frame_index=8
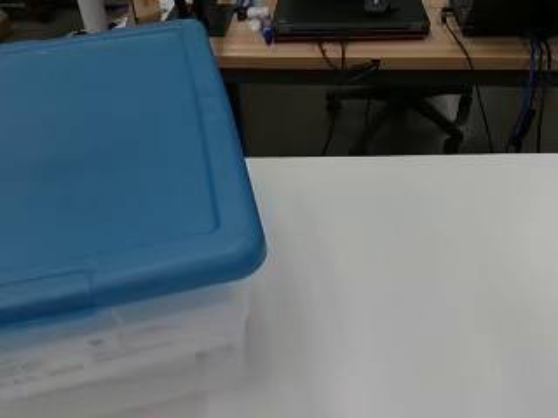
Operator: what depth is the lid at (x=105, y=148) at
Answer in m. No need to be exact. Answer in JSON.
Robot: {"result_m": 0.43}
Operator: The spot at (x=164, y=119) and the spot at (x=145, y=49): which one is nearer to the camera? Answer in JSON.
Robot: {"result": "spot at (x=164, y=119)"}
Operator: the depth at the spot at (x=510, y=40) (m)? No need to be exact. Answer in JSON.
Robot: {"result_m": 1.19}
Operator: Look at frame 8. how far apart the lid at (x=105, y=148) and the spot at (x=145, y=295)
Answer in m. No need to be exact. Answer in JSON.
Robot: {"result_m": 0.17}
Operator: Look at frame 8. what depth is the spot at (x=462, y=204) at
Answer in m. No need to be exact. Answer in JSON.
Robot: {"result_m": 0.65}
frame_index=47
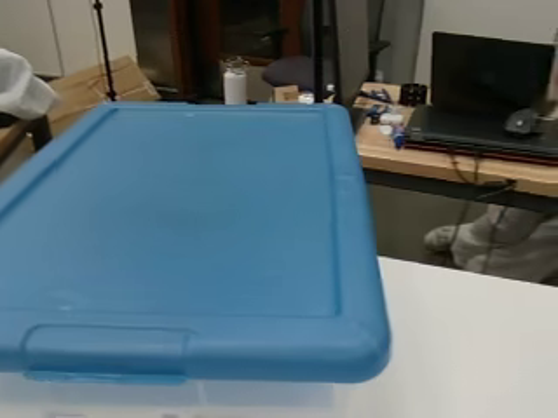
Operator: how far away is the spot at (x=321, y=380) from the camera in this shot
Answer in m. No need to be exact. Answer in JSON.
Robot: {"result_m": 0.26}
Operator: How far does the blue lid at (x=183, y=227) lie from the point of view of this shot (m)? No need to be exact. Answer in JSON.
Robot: {"result_m": 0.38}
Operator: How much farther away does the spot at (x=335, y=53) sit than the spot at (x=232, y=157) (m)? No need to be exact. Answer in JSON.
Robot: {"result_m": 0.61}
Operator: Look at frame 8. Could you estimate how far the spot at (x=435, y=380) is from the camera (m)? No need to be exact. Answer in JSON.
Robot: {"result_m": 0.47}
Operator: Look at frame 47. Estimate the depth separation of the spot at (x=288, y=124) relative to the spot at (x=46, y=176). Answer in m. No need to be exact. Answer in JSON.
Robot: {"result_m": 0.11}
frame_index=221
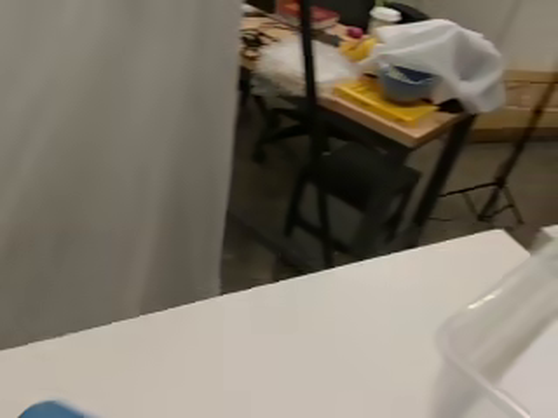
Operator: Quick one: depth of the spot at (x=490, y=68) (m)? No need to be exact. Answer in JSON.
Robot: {"result_m": 1.40}
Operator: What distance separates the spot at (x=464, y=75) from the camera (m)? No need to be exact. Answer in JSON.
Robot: {"result_m": 1.41}
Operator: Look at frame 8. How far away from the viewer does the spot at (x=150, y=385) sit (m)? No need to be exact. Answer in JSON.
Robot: {"result_m": 0.44}
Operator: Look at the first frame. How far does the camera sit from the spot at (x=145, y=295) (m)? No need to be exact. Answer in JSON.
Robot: {"result_m": 0.31}
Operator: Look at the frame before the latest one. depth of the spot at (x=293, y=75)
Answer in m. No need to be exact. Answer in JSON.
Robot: {"result_m": 2.49}
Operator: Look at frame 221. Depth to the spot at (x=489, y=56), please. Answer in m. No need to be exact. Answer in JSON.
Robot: {"result_m": 1.38}
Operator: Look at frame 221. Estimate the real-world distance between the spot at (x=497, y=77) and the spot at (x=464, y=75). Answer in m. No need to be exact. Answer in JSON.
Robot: {"result_m": 0.09}
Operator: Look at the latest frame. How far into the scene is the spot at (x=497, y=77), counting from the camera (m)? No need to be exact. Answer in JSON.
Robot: {"result_m": 1.41}
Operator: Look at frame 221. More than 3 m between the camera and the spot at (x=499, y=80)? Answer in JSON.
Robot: {"result": false}
